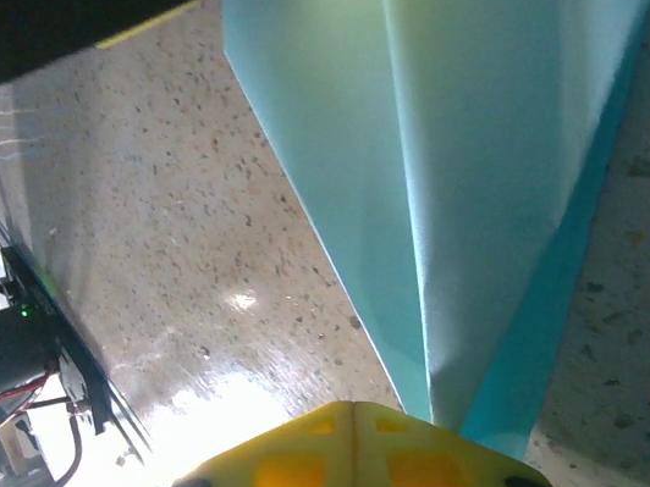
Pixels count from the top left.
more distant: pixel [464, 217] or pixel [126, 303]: Pixel [126, 303].
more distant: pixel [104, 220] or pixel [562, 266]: Pixel [104, 220].
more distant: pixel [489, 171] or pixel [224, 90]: Pixel [224, 90].
